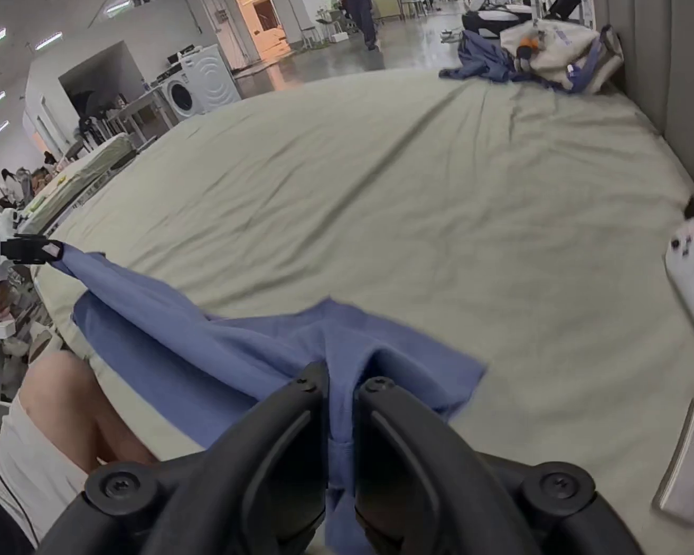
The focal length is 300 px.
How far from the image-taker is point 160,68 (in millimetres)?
5063

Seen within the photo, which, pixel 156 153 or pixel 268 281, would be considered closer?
pixel 268 281

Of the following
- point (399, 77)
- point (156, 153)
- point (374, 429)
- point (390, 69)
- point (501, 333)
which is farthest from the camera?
point (156, 153)

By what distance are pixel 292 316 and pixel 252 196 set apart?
0.286m

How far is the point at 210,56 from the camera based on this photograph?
2.423 meters

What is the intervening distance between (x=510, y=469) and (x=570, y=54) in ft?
2.674

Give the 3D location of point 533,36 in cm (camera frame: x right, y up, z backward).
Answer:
(49.3, 59.8, -50.1)

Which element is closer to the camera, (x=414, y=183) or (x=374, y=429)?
(x=374, y=429)

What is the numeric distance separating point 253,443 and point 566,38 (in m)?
0.899

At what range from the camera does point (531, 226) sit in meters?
0.289

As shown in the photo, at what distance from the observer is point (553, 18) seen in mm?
1256

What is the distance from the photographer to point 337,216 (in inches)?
15.54

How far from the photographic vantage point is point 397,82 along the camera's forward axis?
73.4 centimetres

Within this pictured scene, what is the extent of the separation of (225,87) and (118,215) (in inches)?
115.16

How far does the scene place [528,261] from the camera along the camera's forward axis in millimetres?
265

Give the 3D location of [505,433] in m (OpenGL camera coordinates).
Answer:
(0.114, -0.117, -0.183)

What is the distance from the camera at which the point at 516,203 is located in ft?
1.034

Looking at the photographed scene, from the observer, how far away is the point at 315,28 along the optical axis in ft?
16.287

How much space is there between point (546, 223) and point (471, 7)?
409.8cm

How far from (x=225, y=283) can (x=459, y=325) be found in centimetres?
28.4

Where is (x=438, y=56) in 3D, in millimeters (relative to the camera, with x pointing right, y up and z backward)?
(1022, 2346, -2550)

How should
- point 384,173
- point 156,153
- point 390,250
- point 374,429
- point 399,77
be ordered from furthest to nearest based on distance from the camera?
point 156,153 > point 399,77 > point 384,173 > point 390,250 > point 374,429

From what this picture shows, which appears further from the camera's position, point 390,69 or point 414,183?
point 390,69
